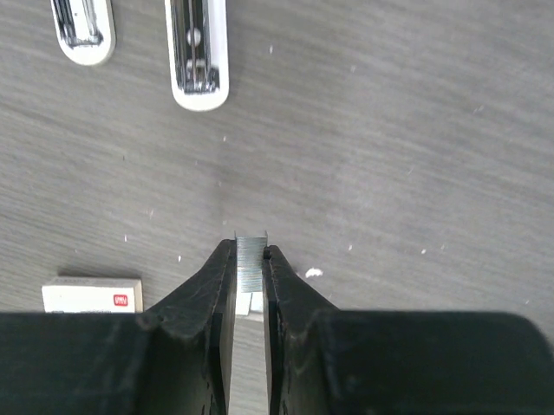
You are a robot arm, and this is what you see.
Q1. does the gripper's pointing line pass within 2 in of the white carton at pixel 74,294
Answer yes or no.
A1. No

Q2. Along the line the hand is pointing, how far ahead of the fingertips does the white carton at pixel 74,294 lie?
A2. Around 1.9 cm

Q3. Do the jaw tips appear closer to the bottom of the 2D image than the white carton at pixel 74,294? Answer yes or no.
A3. No

